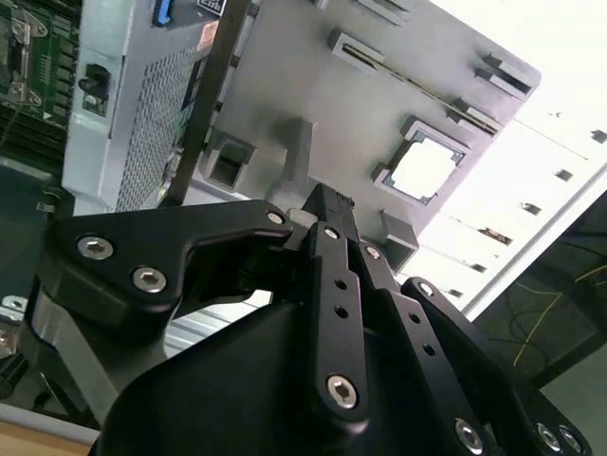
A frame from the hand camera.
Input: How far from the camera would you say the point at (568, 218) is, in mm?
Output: 358
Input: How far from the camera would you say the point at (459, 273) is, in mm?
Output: 401
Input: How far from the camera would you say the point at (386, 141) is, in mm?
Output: 321
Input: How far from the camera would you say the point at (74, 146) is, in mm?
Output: 160
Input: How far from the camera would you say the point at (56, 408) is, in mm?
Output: 1866
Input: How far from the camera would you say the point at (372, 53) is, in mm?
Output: 269
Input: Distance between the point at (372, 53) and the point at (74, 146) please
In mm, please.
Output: 205
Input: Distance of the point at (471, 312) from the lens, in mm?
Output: 426
